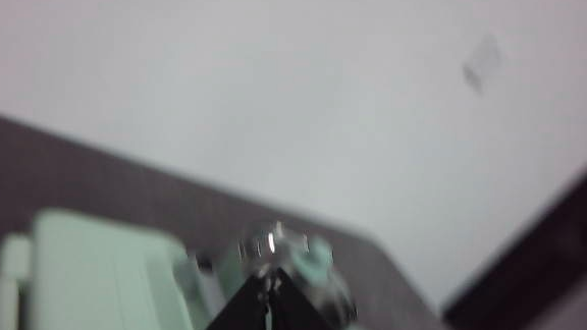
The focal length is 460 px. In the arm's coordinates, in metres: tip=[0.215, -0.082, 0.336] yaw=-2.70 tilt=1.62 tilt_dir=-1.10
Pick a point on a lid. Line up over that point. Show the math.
Lid: at (276, 245)
Spot straight below the gripper: below the picture
Error right in the picture ≈ 0.104 m
Error up in the picture ≈ 0.395 m
Picture right, in the arm's axes = (cos(yaw), sin(yaw)) = (cos(-2.70), sin(-2.70)) = (-0.904, -0.427)
Picture up, in the arm's axes = (-sin(yaw), cos(yaw)) = (0.427, -0.904)
Move = error right × picture right + error up × picture up = 0.104 × (-0.904, -0.427) + 0.395 × (0.427, -0.904) = (0.075, -0.401) m
Target = tip + move = (0.215, -0.082) + (0.075, -0.401) = (0.290, -0.483) m
Distance to move = √(0.075² + (-0.401)²) = 0.408 m
Lined up already (within 0.02 m)? 0.408 ≥ 0.02, so no
